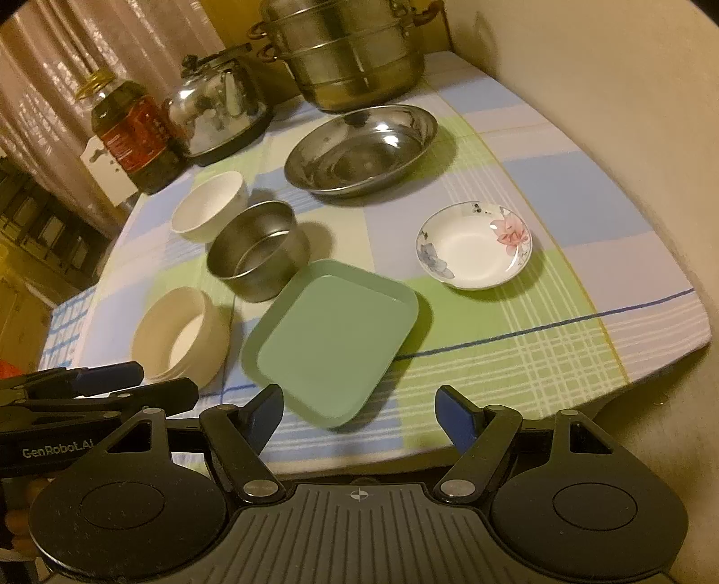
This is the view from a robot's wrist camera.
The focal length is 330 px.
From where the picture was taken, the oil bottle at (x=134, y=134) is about 54.2 cm away.
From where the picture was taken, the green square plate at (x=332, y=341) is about 29.1 cm away.
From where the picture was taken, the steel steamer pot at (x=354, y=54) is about 43.2 cm away.
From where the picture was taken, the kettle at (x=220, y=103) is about 53.5 cm away.
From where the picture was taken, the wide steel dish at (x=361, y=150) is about 44.5 cm away.
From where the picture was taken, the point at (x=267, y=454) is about 25.5 cm away.
